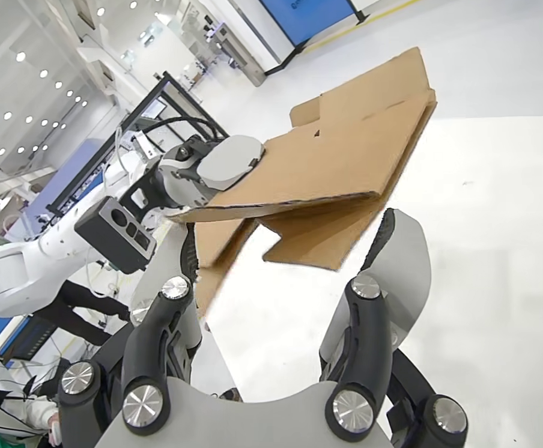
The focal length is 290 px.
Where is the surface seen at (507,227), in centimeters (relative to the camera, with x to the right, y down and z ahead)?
(27.9, 0.8, 35.1)

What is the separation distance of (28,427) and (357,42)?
3735mm

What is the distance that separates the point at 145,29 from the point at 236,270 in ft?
19.778

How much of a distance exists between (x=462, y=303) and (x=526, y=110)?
131.1 centimetres

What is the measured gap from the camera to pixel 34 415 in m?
0.837

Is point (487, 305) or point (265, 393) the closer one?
point (487, 305)

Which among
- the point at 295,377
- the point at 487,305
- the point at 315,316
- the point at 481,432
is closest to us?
the point at 481,432

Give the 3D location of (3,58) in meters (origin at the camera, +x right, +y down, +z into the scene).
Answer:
(-4.009, -2.447, 3.774)

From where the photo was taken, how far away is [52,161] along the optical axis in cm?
508.6

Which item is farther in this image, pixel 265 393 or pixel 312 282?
pixel 312 282

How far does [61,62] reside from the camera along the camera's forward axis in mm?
4822

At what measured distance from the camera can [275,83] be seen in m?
4.208

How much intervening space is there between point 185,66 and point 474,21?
16.026ft

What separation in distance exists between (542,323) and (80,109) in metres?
6.682

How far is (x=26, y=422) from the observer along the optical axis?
0.841m

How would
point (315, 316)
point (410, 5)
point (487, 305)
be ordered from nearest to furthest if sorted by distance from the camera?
point (487, 305) → point (315, 316) → point (410, 5)

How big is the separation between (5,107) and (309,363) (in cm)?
643.5

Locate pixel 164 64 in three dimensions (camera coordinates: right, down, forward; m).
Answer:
(-2.065, -2.892, 5.095)

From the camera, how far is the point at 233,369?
1.652 feet

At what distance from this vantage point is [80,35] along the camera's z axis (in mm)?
4518

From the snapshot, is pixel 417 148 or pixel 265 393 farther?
pixel 417 148

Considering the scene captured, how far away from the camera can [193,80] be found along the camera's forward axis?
5370 millimetres

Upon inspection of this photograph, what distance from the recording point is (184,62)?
5232 mm
